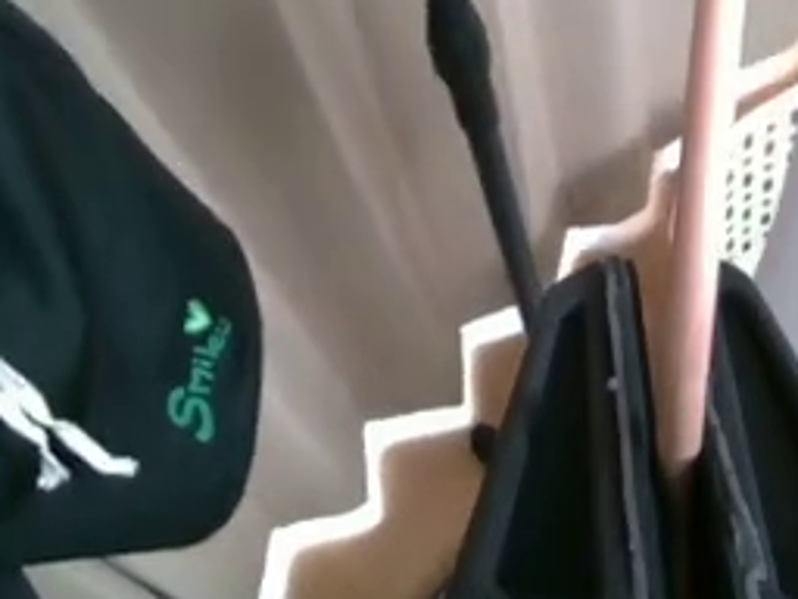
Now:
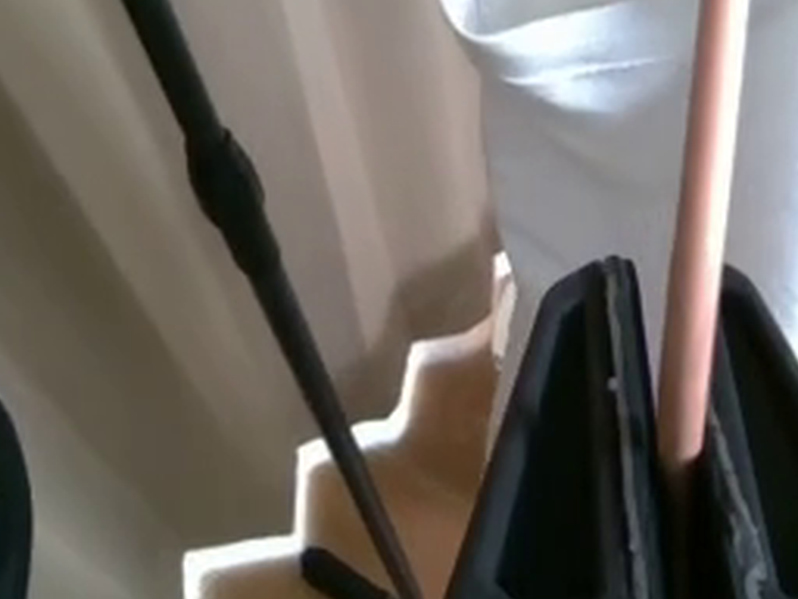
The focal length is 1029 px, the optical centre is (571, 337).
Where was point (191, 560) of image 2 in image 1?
[372, 429]
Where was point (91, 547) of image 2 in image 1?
[295, 404]
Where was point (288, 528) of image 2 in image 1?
[459, 402]
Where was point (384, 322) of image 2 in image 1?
[548, 211]
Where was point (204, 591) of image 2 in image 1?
[384, 459]
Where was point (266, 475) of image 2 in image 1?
[441, 351]
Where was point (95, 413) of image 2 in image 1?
[303, 277]
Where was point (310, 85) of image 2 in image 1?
out of view
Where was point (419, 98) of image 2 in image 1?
out of view
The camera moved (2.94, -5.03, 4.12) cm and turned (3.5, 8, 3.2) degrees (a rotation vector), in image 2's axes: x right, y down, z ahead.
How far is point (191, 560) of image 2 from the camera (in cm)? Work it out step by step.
Match in image 1: (372, 429)
Lens distortion: small
Without the rotation = (372, 429) rotated by (-3.5, -8, -3.2) degrees = (223, 513)
Shift in y = 513 - 560 = -47 px
Pixels from centre = 513 - 337 = 176 px
Depth = (focal length · move down - pixels from centre · move ahead) / shift = (1029 · (-5.03) - 176 · 4.12) / (-47) = (-5175.87 - 725.12) / (-47) = -5900.99 / (-47) = 125.6 cm
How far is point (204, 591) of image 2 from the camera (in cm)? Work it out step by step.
Match in image 1: (384, 459)
Lens distortion: small
Without the rotation = (384, 459) rotated by (-3.5, -8, -3.2) degrees = (237, 544)
Shift in y = 544 - 591 = -47 px
Pixels from centre = 544 - 337 = 207 px
Depth = (focal length · move down - pixels from centre · move ahead) / shift = (1029 · (-5.03) - 207 · 4.12) / (-47) = (-5175.87 - 852.84) / (-47) = -6028.71 / (-47) = 128.3 cm
